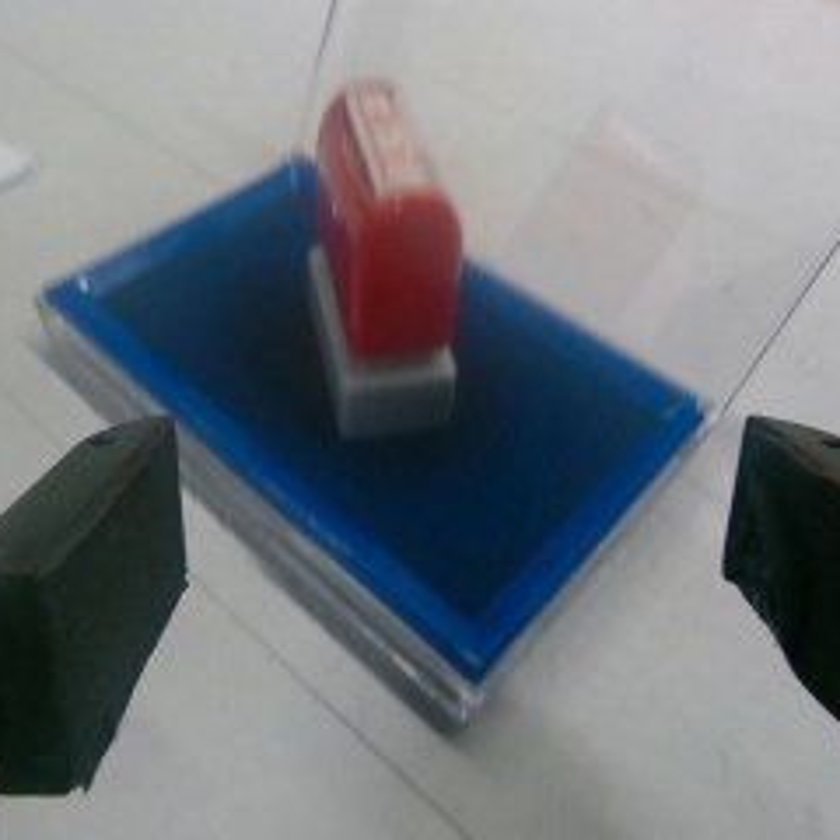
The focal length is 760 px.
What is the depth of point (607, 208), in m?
0.24
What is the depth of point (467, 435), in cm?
16.0
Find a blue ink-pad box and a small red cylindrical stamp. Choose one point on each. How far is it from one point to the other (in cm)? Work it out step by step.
Blue ink-pad box: pixel (428, 533), depth ≈ 14.4 cm
Small red cylindrical stamp: pixel (386, 215), depth ≈ 13.1 cm
Offset across the image ≈ 5.7 cm
Depth offset = 14.4 − 13.1 = 1.3 cm
Straight-line distance = √(offset across the image² + depth offset²) = √(5.7² + 1.3²) = 5.8 cm
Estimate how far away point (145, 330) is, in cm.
17.4
